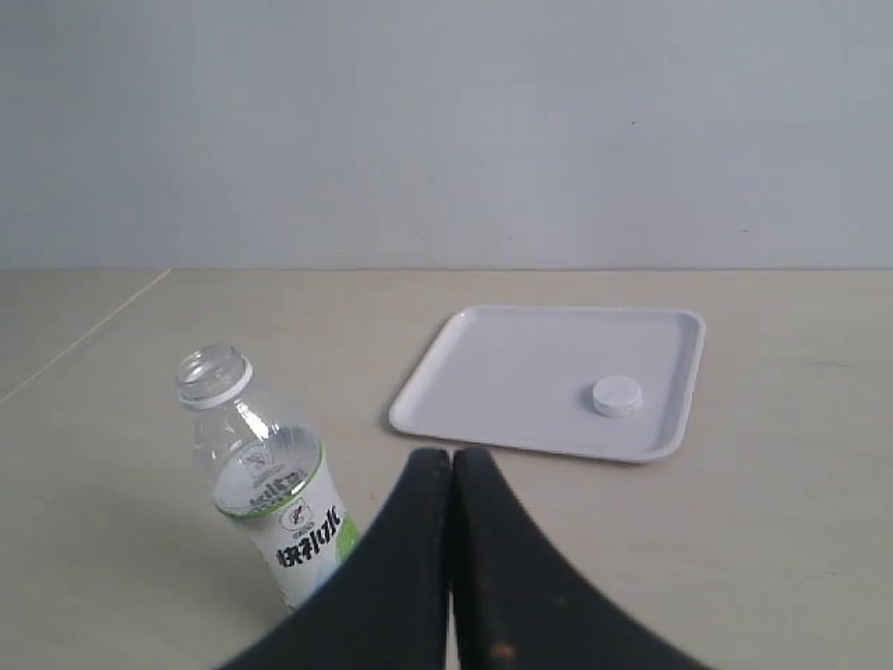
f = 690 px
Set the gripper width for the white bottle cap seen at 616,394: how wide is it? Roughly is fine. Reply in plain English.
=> Approximately 4 centimeters.
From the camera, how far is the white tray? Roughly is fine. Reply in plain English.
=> Maybe 65 centimeters.
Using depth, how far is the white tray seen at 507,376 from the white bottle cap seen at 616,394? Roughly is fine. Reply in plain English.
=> Around 11 centimeters, point to point.
